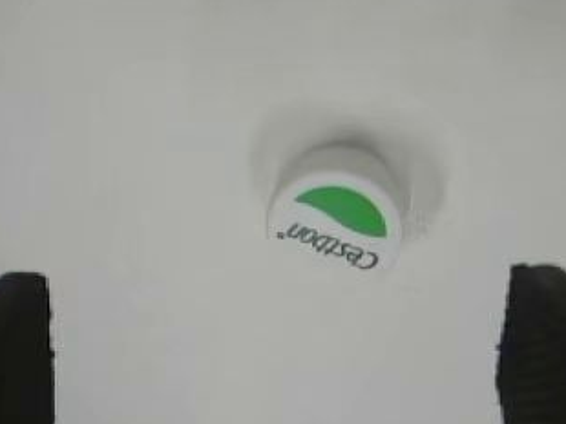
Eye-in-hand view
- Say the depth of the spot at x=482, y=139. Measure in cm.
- Looks like 17.9cm.
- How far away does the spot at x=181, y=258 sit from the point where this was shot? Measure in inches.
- Depth: 8.1in.
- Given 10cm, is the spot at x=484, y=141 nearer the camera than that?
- Nope.
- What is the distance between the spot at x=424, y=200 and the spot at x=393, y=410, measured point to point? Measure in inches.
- It comes to 2.2in.
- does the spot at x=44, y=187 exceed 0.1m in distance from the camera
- Yep.
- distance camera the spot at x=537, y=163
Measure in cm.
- About 17.9cm from the camera.
